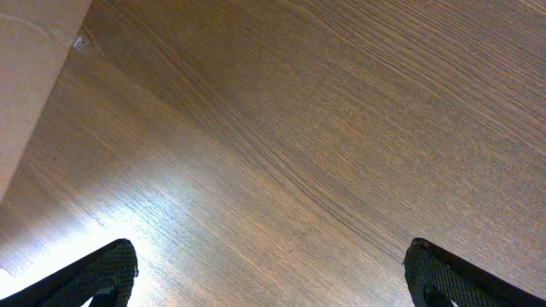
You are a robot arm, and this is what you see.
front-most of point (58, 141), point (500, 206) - point (500, 206)
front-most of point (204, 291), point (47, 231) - point (204, 291)
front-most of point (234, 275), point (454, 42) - point (454, 42)
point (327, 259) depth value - 315mm
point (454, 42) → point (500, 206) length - 168mm
